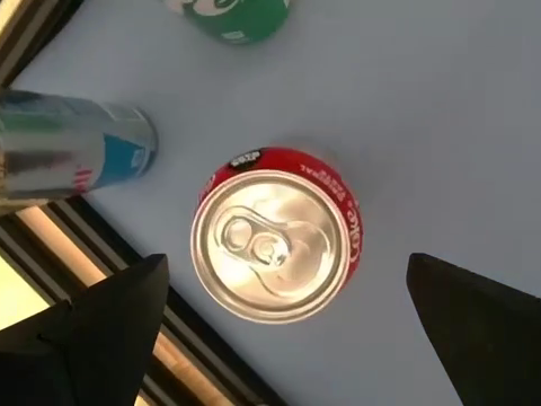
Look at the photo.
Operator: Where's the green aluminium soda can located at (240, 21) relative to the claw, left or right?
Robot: Left, I think.
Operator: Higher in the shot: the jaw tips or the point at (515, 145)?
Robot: The point at (515, 145) is higher in the shot.
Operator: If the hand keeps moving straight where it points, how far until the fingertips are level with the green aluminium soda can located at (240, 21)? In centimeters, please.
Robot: About 9.4 cm.
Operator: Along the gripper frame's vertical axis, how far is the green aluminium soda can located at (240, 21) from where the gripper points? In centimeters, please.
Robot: Move 7.8 cm up.
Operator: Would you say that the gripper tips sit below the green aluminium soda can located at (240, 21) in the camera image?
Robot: Yes.
